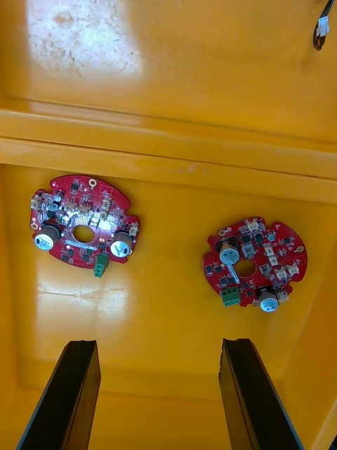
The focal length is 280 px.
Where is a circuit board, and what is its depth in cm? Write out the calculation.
Position in the image: (277, 256)
Edge pixels: (203, 261), (307, 261)
Size in the image = 307 - 203 = 104 px
Real size ≈ 9.1 cm
Distance = focal length * real size / size in the image = 280 * 9.1 / 104 = 24.5 cm
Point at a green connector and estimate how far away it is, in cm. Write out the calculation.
Position in the image: (232, 296)
Edge pixels: (222, 299), (239, 294)
Size in the image = sqrt((239 - 222)^2 + (299 - 294)^2) = 18 px
Real size ≈ 1.7 cm
Distance = focal length * real size / size in the image = 280 * 1.7 / 18 = 26.4 cm
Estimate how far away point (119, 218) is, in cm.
23.2
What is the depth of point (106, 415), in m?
0.301
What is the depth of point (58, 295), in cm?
27.1
